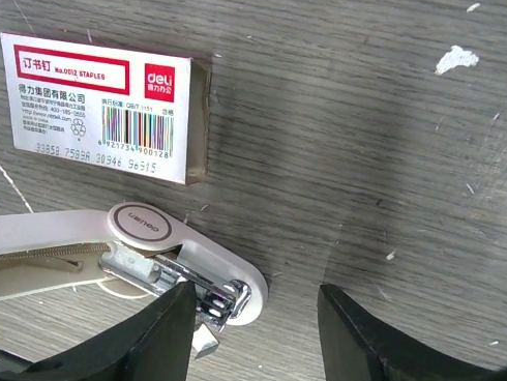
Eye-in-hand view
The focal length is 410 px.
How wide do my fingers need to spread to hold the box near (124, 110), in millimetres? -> Around 37 millimetres, I'd say.
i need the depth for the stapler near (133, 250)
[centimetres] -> 14.2 centimetres or so.
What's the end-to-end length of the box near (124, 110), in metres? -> 0.069 metres end to end.
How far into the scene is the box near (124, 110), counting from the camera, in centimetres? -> It's about 12.6 centimetres away.
